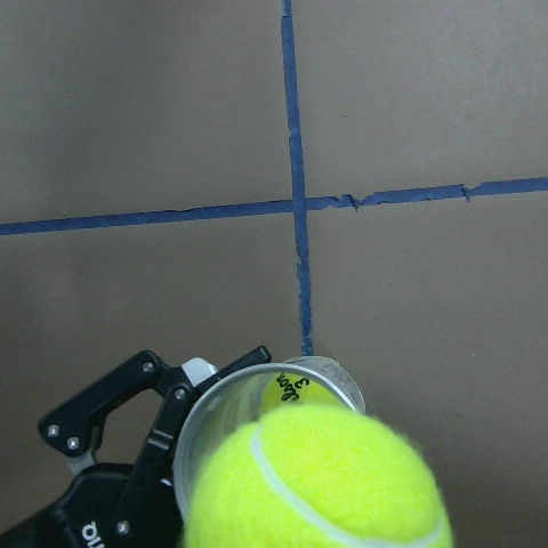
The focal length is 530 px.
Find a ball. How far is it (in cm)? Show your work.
Position in the image: (317, 484)
Endpoints: (200, 475), (433, 475)
Apparent size = 433 - 200 = 233 px
True size ≈ 6.7 cm
Distance = focal length · true size / apparent size = 530 · 6.7 / 233 = 15.2 cm
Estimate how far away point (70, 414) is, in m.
0.23
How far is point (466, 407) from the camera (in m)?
0.38
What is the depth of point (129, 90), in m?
0.45
